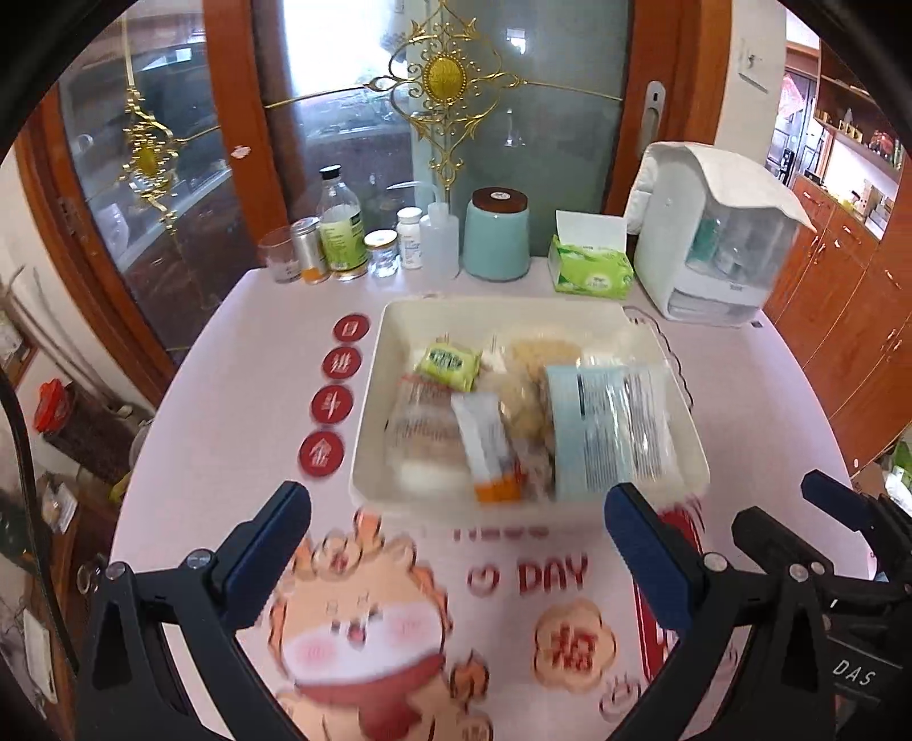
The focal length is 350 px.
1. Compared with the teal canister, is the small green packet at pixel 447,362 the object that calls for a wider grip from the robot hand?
no
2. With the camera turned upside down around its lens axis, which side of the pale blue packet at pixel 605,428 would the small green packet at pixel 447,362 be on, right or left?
right
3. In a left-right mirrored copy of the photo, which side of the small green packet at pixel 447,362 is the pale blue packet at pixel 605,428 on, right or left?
left
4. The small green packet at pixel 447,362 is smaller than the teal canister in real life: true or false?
true
